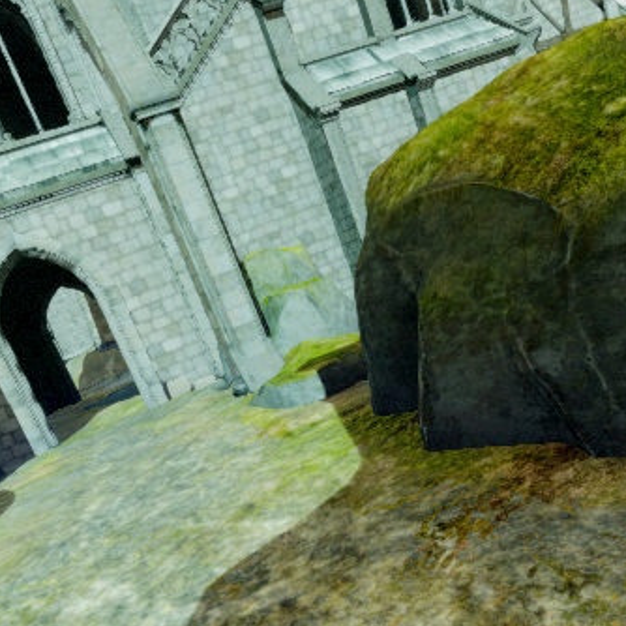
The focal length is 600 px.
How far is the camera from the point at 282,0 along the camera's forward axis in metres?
17.8

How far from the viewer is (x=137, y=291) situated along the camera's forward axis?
15619 mm

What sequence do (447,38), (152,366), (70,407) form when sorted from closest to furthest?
(152,366) → (447,38) → (70,407)

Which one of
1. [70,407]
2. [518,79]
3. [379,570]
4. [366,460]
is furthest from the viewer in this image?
[70,407]

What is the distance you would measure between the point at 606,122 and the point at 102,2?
11.1m

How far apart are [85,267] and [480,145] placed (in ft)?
37.5

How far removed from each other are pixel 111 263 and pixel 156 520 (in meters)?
10.0

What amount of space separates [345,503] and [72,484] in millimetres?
6687

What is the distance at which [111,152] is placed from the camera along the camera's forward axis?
15.5 metres

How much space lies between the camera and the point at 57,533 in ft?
24.8

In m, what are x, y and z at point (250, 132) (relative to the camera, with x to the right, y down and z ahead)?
(-1.81, -5.01, 18.12)

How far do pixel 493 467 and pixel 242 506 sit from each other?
2.65 m

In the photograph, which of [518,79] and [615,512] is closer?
[615,512]

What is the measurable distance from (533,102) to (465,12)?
1525 centimetres

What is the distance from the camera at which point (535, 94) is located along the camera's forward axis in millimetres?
6642

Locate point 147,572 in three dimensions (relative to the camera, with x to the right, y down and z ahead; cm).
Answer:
(-155, 243, 529)

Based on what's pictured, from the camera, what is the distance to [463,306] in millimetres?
5534

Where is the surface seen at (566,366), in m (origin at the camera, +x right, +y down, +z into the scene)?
(1.96, 0.44, 4.63)

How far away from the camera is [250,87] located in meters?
18.2

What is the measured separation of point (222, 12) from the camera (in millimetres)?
17876

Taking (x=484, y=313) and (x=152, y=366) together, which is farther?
(x=152, y=366)

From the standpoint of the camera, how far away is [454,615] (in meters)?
3.19

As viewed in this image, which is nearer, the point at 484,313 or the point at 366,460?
the point at 484,313
